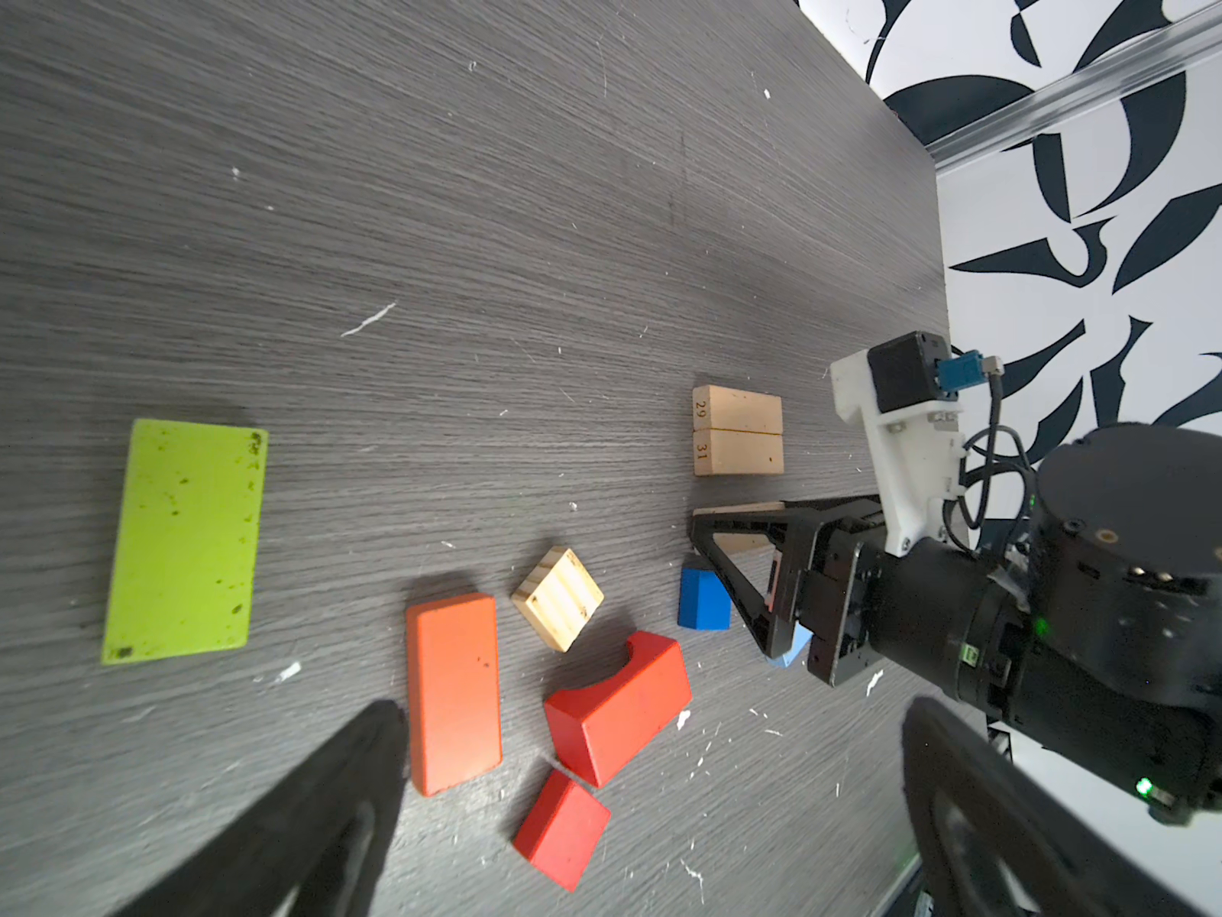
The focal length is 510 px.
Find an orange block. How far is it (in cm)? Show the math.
Position in the image: (454, 625)
Opposite edges: (409, 696), (500, 693)
Apparent size = sqrt((500 - 409)^2 + (696 - 693)^2) = 91 px
Actual size: about 3.2 cm
Distance = focal length * actual size / apparent size = 510 * 3.2 / 91 = 17.9 cm
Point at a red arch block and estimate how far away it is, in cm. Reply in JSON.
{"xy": [606, 717], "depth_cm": 21.4}
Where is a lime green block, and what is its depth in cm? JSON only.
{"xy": [194, 466], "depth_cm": 14.5}
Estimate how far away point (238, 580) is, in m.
0.149
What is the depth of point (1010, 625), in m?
0.183
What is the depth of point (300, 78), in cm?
18.4
